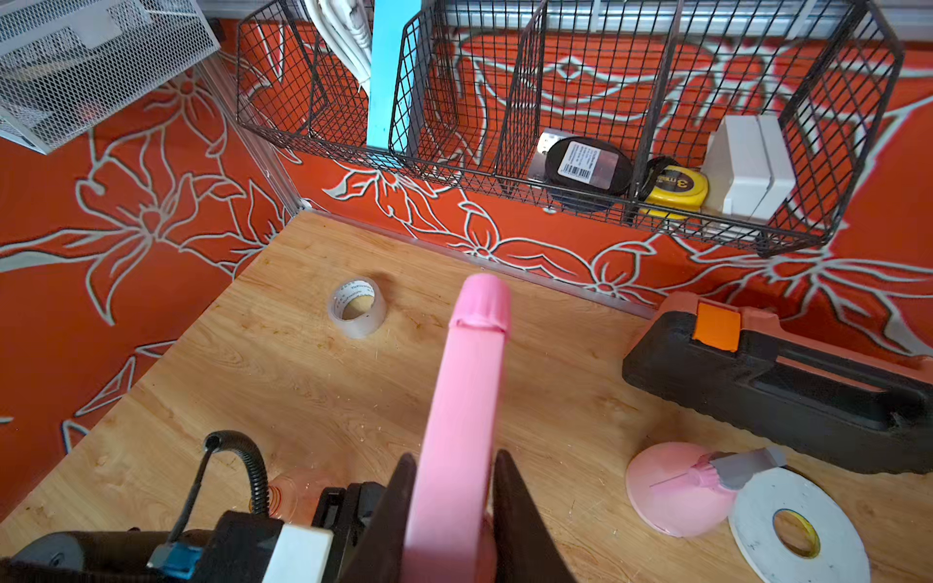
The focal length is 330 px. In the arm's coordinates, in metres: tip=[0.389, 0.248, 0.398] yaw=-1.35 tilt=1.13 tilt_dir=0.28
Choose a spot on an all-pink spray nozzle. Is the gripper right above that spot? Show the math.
All-pink spray nozzle: pixel (469, 384)
Going straight down, the gripper lands at: (458, 470)
Offset right in the image ≈ 0.006 m
Offset up in the image ≈ 0.010 m
Image right, in the arm's axes = (cos(yaw), sin(yaw)) = (cos(-1.35), sin(-1.35)) = (0.219, -0.976)
Image up, in the arm's axes = (-sin(yaw), cos(yaw)) = (0.976, 0.219)
Move = offset right × image right + offset up × image up = 0.006 × (0.219, -0.976) + 0.010 × (0.976, 0.219) = (0.011, -0.004) m
Goal = tip + move = (0.389, 0.248) + (0.011, -0.004) = (0.400, 0.244) m
Length of the move = √(0.011² + (-0.004)²) = 0.012 m
Lined up (within 0.02 m)? 0.012 < 0.02, so yes
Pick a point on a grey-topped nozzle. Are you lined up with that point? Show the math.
Grey-topped nozzle: pixel (747, 467)
Going straight down, the gripper lands at: (458, 470)
Offset right in the image ≈ 0.199 m
Offset up in the image ≈ 0.034 m
Image right, in the arm's axes = (cos(yaw), sin(yaw)) = (cos(-1.35), sin(-1.35)) = (0.219, -0.976)
Image up, in the arm's axes = (-sin(yaw), cos(yaw)) = (0.976, 0.219)
Move = offset right × image right + offset up × image up = 0.199 × (0.219, -0.976) + 0.034 × (0.976, 0.219) = (0.077, -0.187) m
Goal = tip + move = (0.389, 0.248) + (0.077, -0.187) = (0.466, 0.061) m
Length of the move = √(0.077² + (-0.187)²) = 0.202 m
Lined up (within 0.02 m)? 0.202 ≥ 0.02, so no
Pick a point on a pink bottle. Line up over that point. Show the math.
Pink bottle: pixel (672, 495)
Going straight down, the gripper lands at: (458, 470)
Offset right in the image ≈ 0.165 m
Offset up in the image ≈ 0.024 m (measured in the arm's xy plane; from this camera angle, the point appears below the landing spot)
Image right, in the arm's axes = (cos(yaw), sin(yaw)) = (cos(-1.35), sin(-1.35)) = (0.219, -0.976)
Image up, in the arm's axes = (-sin(yaw), cos(yaw)) = (0.976, 0.219)
Move = offset right × image right + offset up × image up = 0.165 × (0.219, -0.976) + 0.024 × (0.976, 0.219) = (0.060, -0.156) m
Goal = tip + move = (0.389, 0.248) + (0.060, -0.156) = (0.449, 0.092) m
Length of the move = √(0.060² + (-0.156)²) = 0.167 m
Lined up before the move (within 0.02 m)? 0.167 ≥ 0.02, so no
